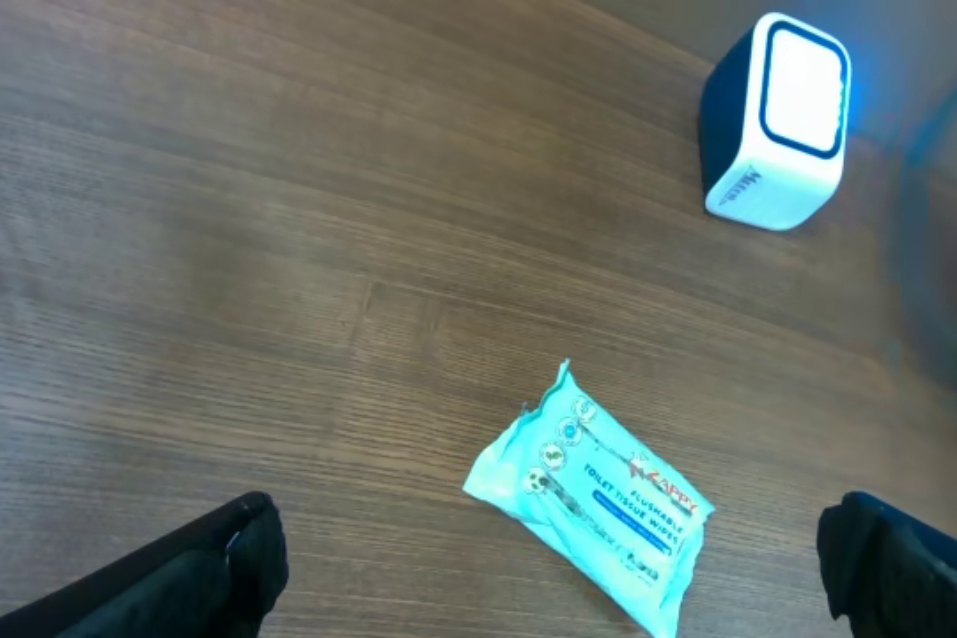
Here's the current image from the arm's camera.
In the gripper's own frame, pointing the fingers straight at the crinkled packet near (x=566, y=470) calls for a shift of 0.1 in to the right and 4.6 in down.
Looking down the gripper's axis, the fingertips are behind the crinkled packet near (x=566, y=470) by 5.8 in.
